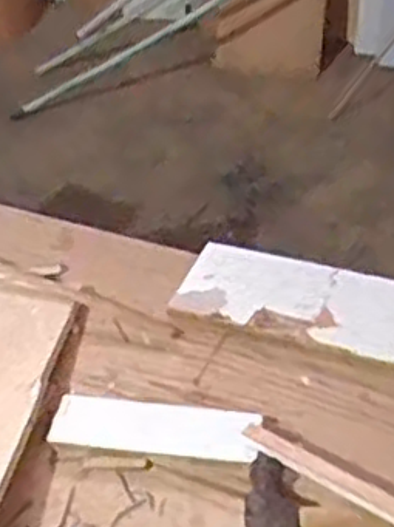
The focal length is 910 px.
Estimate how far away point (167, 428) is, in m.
0.890
